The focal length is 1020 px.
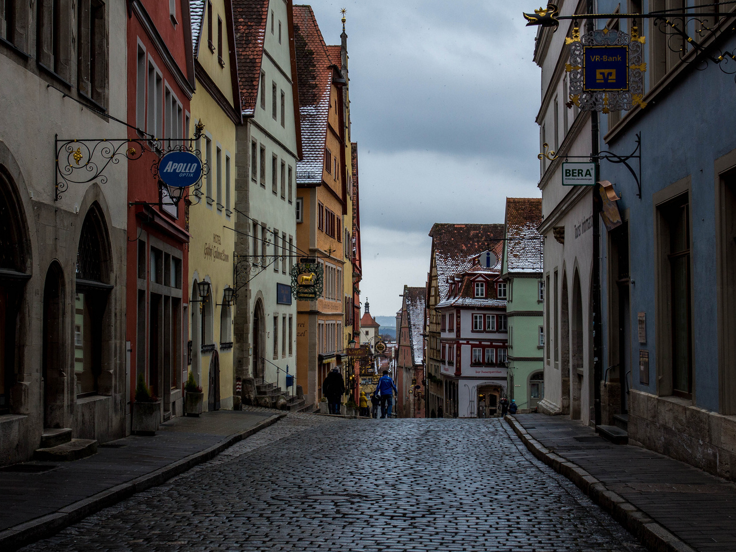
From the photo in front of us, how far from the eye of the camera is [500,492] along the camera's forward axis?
1139cm

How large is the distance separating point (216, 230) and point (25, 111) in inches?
598

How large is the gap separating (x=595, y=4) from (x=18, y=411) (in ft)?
42.7

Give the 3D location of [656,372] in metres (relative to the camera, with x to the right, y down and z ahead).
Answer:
(4.14, 1.38, 14.70)

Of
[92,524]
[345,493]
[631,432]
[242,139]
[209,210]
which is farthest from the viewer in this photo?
[242,139]

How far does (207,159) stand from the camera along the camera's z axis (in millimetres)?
26538

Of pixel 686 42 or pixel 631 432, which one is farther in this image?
pixel 631 432

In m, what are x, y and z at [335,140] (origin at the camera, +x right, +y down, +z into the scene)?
(-1.60, -6.74, 50.92)

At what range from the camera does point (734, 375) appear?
11.4 m

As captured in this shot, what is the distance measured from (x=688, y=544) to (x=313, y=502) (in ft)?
13.7

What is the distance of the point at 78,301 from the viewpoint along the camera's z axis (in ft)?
51.4

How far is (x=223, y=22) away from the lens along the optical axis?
28728mm

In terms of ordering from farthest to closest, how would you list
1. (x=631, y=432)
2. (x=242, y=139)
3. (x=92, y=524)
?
(x=242, y=139)
(x=631, y=432)
(x=92, y=524)

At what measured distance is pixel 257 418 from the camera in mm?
23318

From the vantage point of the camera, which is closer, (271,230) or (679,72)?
(679,72)

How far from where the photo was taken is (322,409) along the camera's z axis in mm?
48044

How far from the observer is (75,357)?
15521 millimetres

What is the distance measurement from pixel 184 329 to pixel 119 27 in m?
8.54

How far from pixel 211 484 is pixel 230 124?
19.5 metres

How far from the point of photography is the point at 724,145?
11423 mm

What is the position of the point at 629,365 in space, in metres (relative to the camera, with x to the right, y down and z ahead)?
(4.52, 1.54, 17.70)

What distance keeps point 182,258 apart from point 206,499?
13309 mm

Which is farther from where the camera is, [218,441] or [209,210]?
[209,210]
